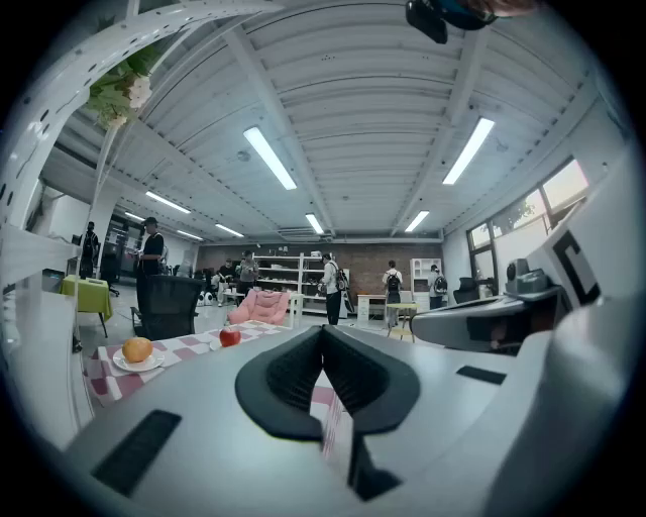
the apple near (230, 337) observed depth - 459mm.
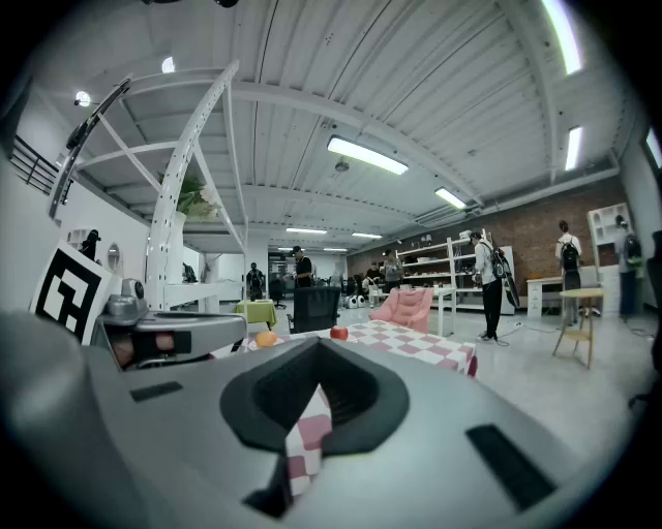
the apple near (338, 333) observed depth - 609mm.
